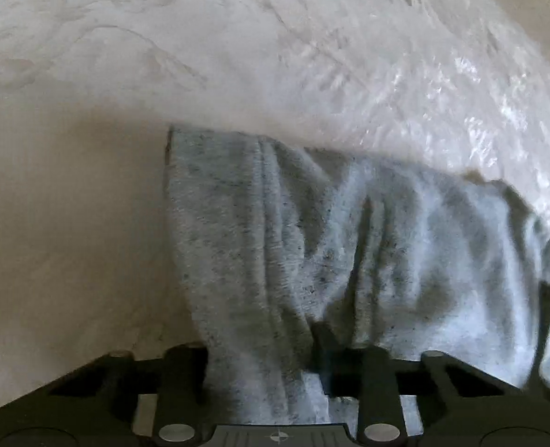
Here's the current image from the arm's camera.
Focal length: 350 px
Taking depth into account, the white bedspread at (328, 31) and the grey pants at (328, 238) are 180 millimetres apart.
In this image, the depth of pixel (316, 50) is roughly 220 millimetres.
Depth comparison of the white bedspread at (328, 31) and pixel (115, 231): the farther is the white bedspread at (328, 31).
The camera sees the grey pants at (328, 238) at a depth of 143 millimetres.
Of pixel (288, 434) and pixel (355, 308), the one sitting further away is pixel (355, 308).
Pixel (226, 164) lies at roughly 138 millimetres from the camera.
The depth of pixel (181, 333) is 132 millimetres.
